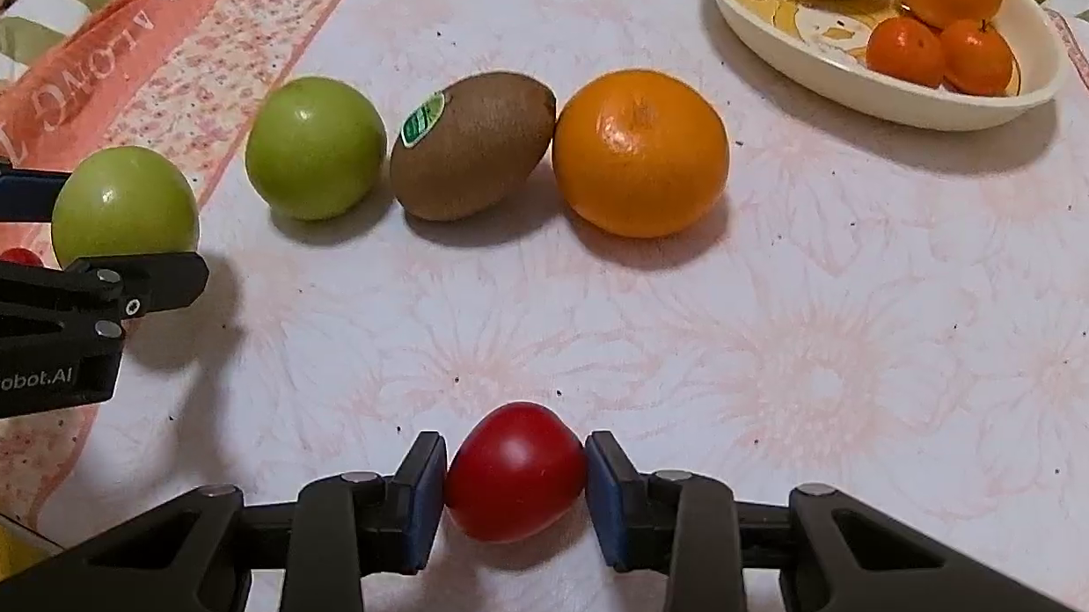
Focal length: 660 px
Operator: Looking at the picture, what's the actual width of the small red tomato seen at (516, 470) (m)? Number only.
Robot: 0.03
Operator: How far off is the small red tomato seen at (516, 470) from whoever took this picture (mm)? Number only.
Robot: 137
